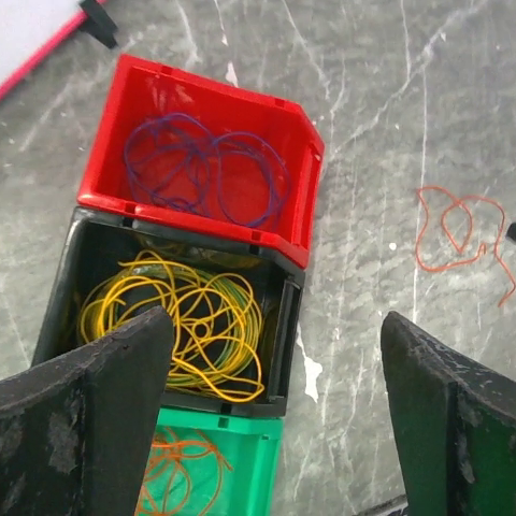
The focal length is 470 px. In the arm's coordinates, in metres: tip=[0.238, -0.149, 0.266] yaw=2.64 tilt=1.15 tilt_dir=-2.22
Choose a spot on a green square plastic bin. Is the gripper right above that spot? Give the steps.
Green square plastic bin: pixel (240, 445)
Spot straight below the gripper: (194, 348)
Error right in the picture ≈ 0.042 m
Error up in the picture ≈ -0.076 m
Picture right, in the arm's axes = (cos(yaw), sin(yaw)) = (cos(2.64), sin(2.64)) = (-0.877, 0.481)
Picture up, in the arm's axes = (-sin(yaw), cos(yaw)) = (-0.481, -0.877)
Move = error right × picture right + error up × picture up = 0.042 × (-0.877, 0.481) + (-0.076) × (-0.481, -0.877) = (0.000, 0.087) m
Goal = tip + move = (0.238, -0.149) + (0.000, 0.087) = (0.238, -0.062) m
Distance to move = √(0.000² + 0.087²) = 0.087 m
Lined up (within 0.02 m)? 0.087 ≥ 0.02, so no
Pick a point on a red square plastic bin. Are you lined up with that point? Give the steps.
Red square plastic bin: pixel (154, 90)
Spot straight below the gripper: (194, 348)
Error right in the picture ≈ -0.047 m
Error up in the picture ≈ 0.191 m
Picture right, in the arm's axes = (cos(yaw), sin(yaw)) = (cos(2.64), sin(2.64)) = (-0.877, 0.481)
Picture up, in the arm's axes = (-sin(yaw), cos(yaw)) = (-0.481, -0.877)
Move = error right × picture right + error up × picture up = -0.047 × (-0.877, 0.481) + 0.191 × (-0.481, -0.877) = (-0.051, -0.190) m
Goal = tip + move = (0.238, -0.149) + (-0.051, -0.190) = (0.187, -0.339) m
Distance to move = √((-0.051)² + (-0.190)²) = 0.197 m
Lined up (within 0.02 m)? 0.197 ≥ 0.02, so no
